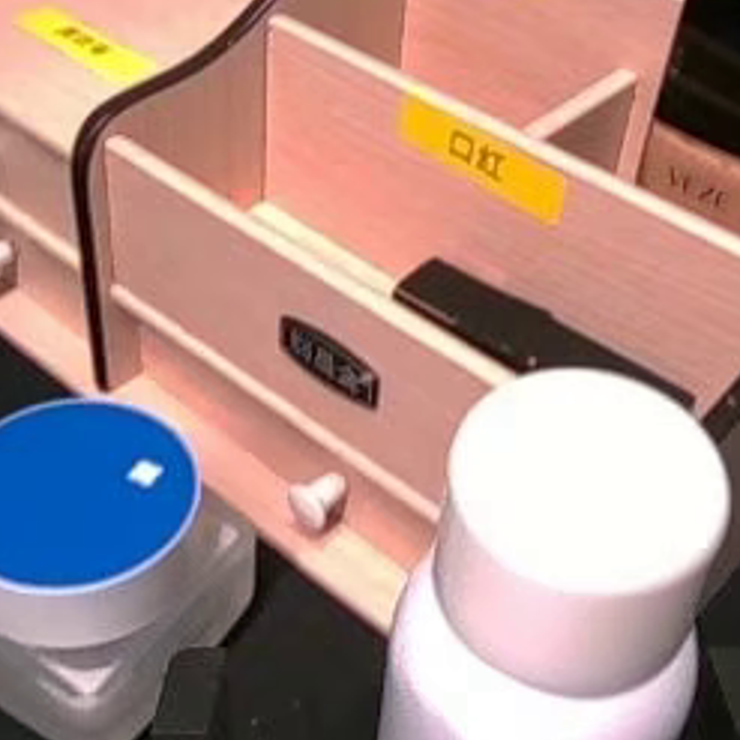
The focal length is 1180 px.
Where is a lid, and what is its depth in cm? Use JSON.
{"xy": [582, 525], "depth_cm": 13.7}
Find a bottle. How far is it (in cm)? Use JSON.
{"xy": [543, 654], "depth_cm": 14.0}
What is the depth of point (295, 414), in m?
0.287
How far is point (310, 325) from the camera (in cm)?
26.7
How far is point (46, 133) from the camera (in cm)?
30.4
